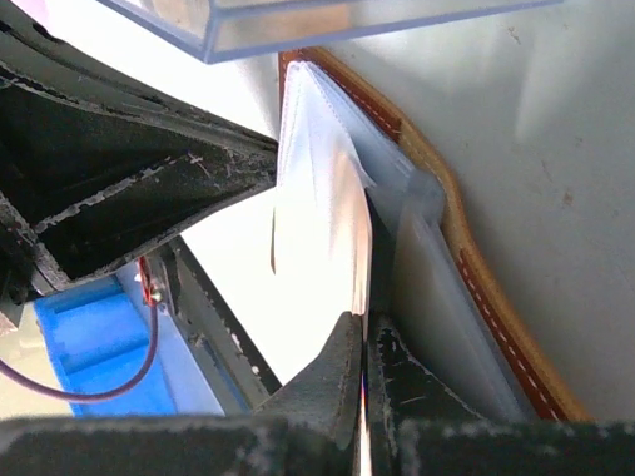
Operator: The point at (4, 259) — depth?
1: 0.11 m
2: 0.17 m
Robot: 2
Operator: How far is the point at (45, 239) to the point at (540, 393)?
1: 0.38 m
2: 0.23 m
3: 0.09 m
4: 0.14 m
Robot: 4
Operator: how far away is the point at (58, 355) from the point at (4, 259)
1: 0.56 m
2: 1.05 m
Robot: 1
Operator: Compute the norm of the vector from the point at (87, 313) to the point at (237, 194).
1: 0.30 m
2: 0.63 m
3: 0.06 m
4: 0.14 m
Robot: 2
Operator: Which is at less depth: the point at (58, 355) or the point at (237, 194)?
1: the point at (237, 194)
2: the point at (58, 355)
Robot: 1
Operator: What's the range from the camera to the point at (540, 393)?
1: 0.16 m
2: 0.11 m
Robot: 2
